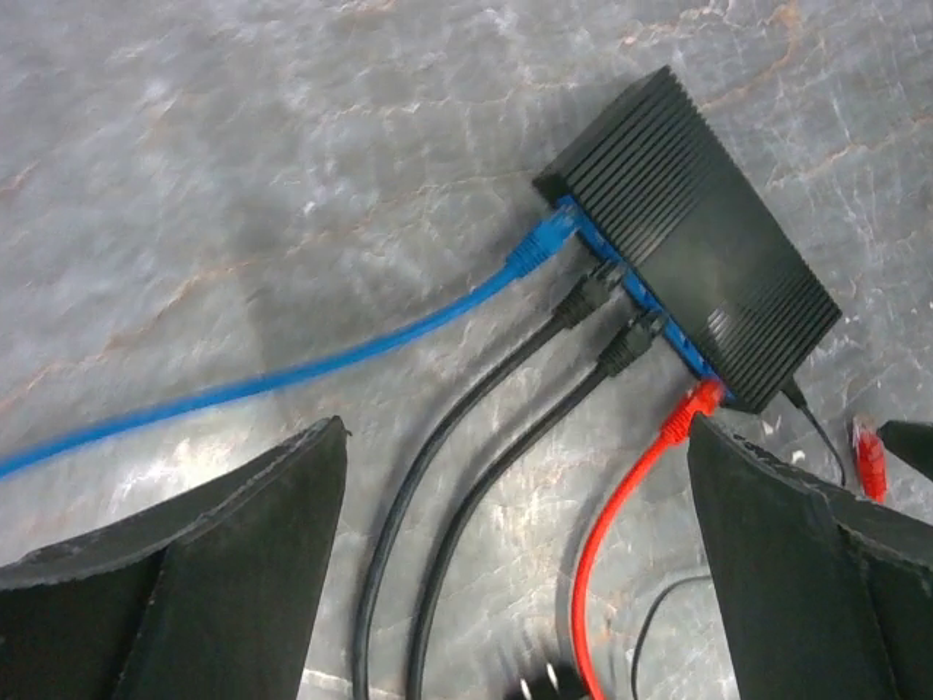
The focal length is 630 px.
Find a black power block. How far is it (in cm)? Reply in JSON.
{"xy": [646, 174], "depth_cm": 25.0}
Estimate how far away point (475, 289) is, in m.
0.26
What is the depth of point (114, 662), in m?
0.07
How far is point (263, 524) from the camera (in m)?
0.10
